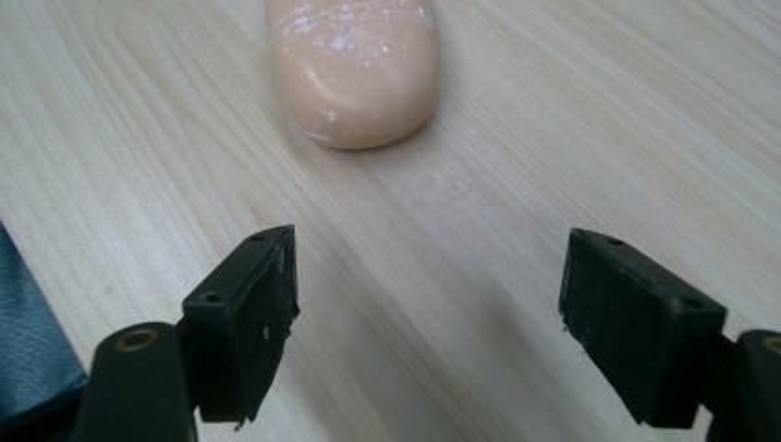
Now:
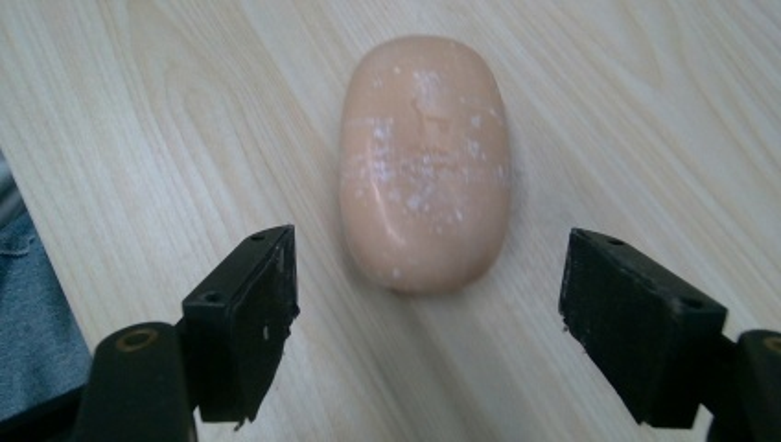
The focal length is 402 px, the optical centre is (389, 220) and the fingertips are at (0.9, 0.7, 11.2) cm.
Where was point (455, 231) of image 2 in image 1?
[383, 62]
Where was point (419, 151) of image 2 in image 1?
[338, 2]
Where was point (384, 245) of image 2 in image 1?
[314, 88]
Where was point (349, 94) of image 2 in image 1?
out of view
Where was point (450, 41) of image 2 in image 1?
out of view
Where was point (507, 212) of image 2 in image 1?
[437, 55]
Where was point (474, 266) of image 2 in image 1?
[410, 95]
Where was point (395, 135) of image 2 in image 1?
out of view
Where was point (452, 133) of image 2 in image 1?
out of view
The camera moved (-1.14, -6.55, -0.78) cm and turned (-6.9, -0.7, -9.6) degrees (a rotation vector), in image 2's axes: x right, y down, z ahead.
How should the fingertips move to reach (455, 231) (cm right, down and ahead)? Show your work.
Same point in image 1: (383, 62)
Lens distortion: small
Without the rotation = (383, 62) rotated by (6.9, 0.7, 9.6) degrees = (420, 5)
Parallax in y = 5 - 231 = -226 px
Pixels from centre = 5 - 220 = -215 px
Depth = (focal length * move down - pixels from centre * move ahead) / parallax = (402 * (-6.55) - (-215) * (-0.78)) / (-226) = (-2633.1 - 167.7) / (-226) = -2800.8 / (-226) = 12.4 cm
Right of the camera = (x - centre x) * depth / focal length = (455 - 389) * 12.4 / 402 = 2.0 cm
Down from the camera = (y - centre y) * depth / focal length = (231 - 220) * 12.4 / 402 = 0.3 cm
Offset = (right, down, depth) - fingertips = (2.0, 0.3, 12.4) - (0.9, 0.7, 11.2) = (1.1, -0.4, 1.2) cm
Between the fingers? maybe
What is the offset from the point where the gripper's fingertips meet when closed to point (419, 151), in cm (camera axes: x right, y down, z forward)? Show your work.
Same point in image 1: (338, 2)
Lens distortion: small
Without the rotation = (338, 2) rotated by (6.9, 0.7, 9.6) degrees = (383, -71)
Parallax in y = -71 - 151 = -222 px
Pixels from centre = -71 - 220 = -291 px
Depth = (focal length * move down - pixels from centre * move ahead) / parallax = (402 * (-6.55) - (-291) * (-0.78)) / (-222) = (-2633.1 - 226.98) / (-222) = -2860.08 / (-222) = 12.9 cm
Right of the camera = (x - centre x) * depth / focal length = (419 - 389) * 12.9 / 402 = 1.0 cm
Down from the camera = (y - centre y) * depth / focal length = (151 - 220) * 12.9 / 402 = -2.2 cm
Offset = (right, down, depth) - fingertips = (1.0, -2.2, 12.9) - (0.9, 0.7, 11.2) = (0.1, -2.9, 1.7) cm
Between the fingers? no
